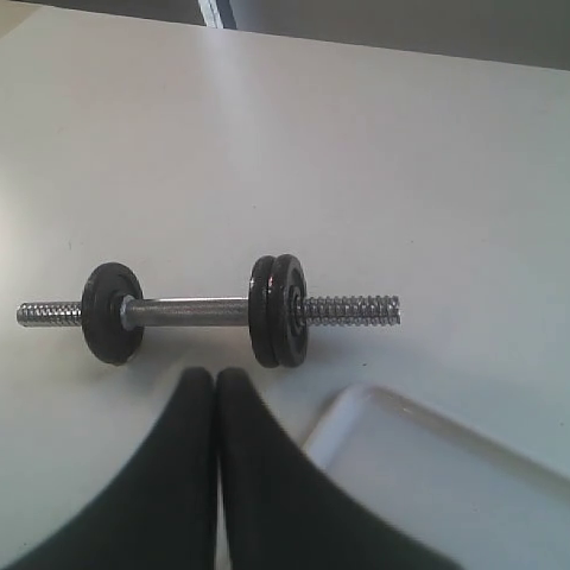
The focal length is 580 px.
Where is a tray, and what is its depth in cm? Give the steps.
Pixel: (443, 474)
Edges: (425, 543), (479, 433)
Apparent size = sqrt((479 - 425)^2 + (543 - 433)^2) = 123 px
Real size: about 9.0 cm
Distance from the camera = focal length * real size / apparent size = 580 * 9.0 / 123 = 42.4 cm
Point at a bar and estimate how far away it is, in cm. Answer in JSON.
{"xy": [188, 311], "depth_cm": 51.1}
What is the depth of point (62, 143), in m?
0.87
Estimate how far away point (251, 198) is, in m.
0.68
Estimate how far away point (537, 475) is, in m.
0.41
